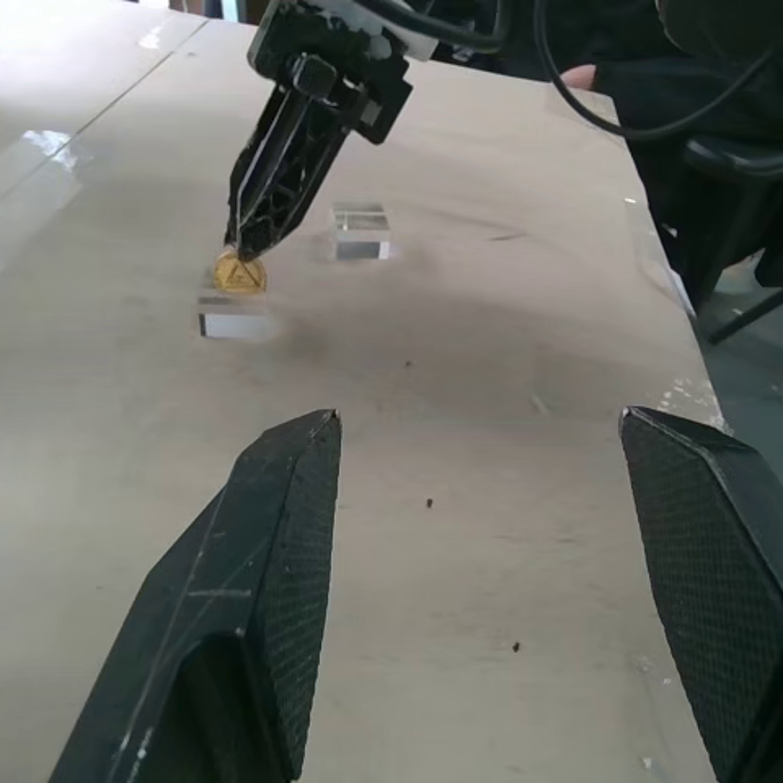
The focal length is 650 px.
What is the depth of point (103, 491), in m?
0.211
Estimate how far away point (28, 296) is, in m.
0.277
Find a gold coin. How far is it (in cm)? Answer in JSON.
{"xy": [235, 276], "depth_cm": 27.1}
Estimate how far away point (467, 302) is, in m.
0.320
